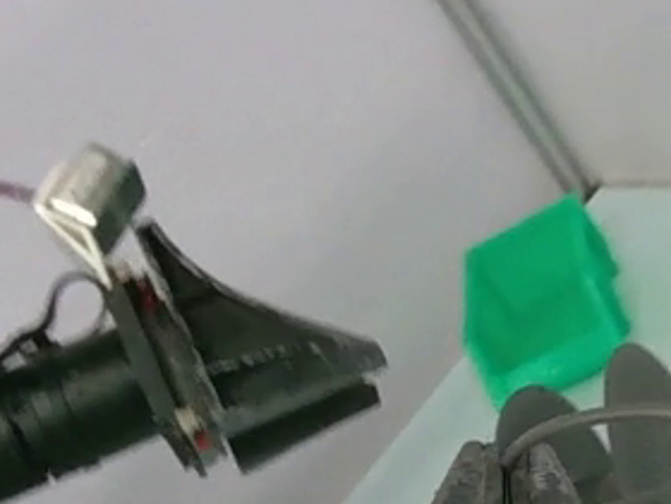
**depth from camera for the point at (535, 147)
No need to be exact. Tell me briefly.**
Roughly 108 cm.

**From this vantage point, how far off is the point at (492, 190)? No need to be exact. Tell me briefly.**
It's about 106 cm away.

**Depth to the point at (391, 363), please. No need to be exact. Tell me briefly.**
Its depth is about 100 cm.

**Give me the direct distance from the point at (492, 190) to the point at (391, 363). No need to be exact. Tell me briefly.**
They're about 21 cm apart.

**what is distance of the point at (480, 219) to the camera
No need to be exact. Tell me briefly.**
About 105 cm.

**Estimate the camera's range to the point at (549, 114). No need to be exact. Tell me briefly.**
The camera is 106 cm from the point at (549, 114).

